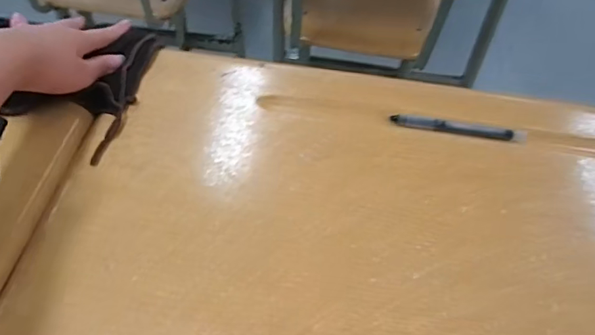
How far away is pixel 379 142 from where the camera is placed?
0.411m

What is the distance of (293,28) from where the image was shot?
95.0 cm

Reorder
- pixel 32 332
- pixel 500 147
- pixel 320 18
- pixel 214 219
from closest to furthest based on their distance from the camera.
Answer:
pixel 32 332, pixel 214 219, pixel 500 147, pixel 320 18

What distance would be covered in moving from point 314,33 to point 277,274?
82.1 cm

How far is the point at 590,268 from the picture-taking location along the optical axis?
34.8 cm

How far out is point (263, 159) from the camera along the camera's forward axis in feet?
1.307

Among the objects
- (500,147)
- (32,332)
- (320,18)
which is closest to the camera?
(32,332)

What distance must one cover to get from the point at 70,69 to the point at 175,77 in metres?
0.095

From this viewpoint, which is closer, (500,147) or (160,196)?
(160,196)

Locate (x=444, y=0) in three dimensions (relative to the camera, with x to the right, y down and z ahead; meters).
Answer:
(0.245, -0.277, 0.819)

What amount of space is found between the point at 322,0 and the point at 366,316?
820 millimetres

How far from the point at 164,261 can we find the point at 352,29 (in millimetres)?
821

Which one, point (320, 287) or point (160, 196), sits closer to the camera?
point (320, 287)

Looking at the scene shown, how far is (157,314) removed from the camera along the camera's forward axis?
324 mm

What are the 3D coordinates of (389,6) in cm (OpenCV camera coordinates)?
(18.5, -32.5, 99.9)

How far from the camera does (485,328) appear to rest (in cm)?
32.3

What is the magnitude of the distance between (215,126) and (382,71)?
92.9 cm

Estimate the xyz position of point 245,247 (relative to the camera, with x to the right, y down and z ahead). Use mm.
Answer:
(-37, 57, 353)

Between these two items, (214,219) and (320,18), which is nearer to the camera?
(214,219)

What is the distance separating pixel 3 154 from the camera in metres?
0.388

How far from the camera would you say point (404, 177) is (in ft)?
1.281

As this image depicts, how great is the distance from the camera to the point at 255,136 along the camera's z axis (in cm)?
41.3

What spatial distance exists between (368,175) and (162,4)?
854 mm
